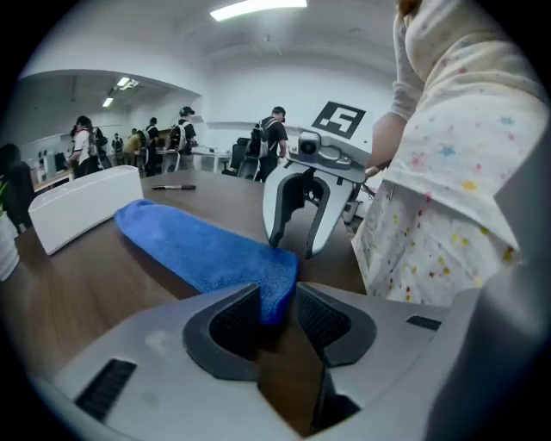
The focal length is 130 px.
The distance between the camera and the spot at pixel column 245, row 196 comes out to thirty-seven centimetres.
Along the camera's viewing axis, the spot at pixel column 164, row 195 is twenty-nine centimetres out.
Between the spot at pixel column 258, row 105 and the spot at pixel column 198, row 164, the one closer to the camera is the spot at pixel column 258, row 105.
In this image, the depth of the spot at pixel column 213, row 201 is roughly thirty-one centimetres.
